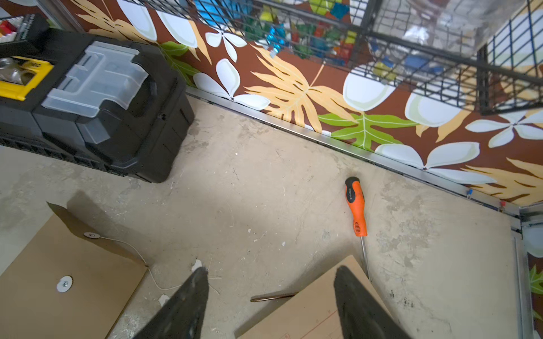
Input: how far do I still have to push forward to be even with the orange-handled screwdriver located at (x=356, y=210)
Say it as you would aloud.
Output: twenty-four centimetres
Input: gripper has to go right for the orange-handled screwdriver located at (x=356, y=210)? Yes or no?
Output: yes
